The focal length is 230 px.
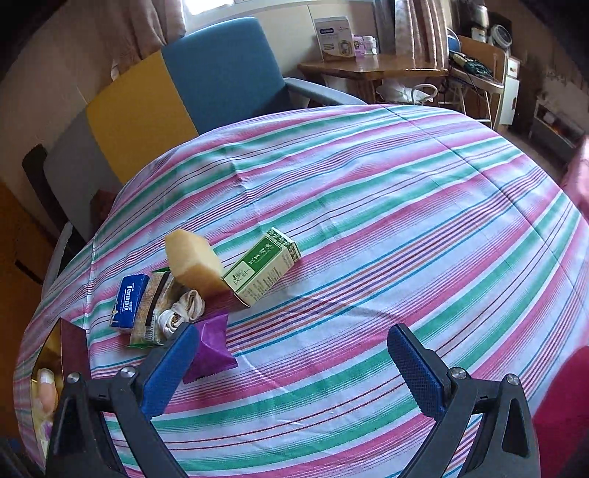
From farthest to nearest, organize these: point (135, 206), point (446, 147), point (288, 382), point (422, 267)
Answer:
point (135, 206)
point (446, 147)
point (422, 267)
point (288, 382)

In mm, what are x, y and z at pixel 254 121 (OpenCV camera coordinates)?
(-69, -248, 356)

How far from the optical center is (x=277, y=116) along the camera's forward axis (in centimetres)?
36.4

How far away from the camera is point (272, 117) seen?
36.1cm

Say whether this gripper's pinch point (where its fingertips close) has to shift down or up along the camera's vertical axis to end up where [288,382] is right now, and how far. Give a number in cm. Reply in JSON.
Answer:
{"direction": "down", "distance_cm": 6.4}

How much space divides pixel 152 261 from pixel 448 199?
1.314 feet

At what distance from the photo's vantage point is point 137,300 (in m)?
0.213

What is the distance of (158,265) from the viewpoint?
27.0 centimetres

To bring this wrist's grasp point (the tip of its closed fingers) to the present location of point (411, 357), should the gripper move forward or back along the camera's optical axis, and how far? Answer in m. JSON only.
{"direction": "back", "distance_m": 0.048}

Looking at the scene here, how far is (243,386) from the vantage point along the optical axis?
16.8 cm

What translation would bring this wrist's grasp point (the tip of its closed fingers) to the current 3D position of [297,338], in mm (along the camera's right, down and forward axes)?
(3, 32, 55)

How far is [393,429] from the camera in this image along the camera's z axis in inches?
4.71

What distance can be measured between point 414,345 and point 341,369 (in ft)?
0.301

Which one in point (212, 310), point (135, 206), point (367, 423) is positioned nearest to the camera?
point (367, 423)

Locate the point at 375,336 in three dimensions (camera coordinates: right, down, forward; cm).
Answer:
(6.7, 6.4, 16.7)

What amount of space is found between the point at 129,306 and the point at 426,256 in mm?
326

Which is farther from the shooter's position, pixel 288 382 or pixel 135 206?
pixel 135 206

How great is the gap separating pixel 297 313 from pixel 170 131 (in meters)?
0.810

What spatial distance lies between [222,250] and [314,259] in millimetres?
111

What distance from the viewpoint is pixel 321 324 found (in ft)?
0.609

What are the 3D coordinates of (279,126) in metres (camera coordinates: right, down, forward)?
(-0.024, -0.230, 0.349)

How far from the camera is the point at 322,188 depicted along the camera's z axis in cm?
27.3

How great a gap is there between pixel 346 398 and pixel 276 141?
367mm

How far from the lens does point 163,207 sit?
1.047 feet

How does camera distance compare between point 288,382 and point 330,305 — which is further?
point 330,305

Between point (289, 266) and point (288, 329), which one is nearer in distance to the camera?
point (288, 329)

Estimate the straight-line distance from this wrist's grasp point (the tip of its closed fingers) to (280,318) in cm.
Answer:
7.2
